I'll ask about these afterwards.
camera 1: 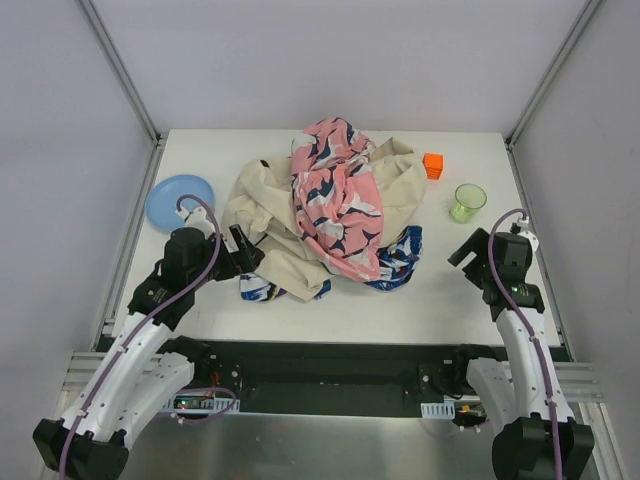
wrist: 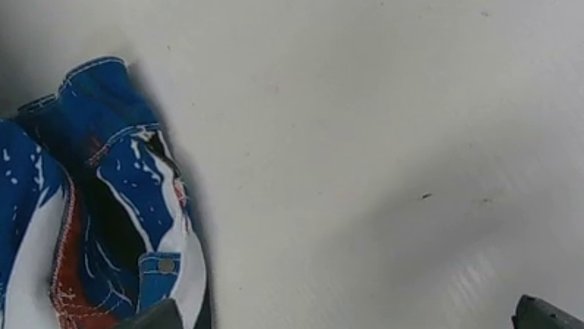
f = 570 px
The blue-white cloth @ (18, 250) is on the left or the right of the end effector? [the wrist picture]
left
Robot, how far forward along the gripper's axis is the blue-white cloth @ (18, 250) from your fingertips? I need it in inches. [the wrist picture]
2.2
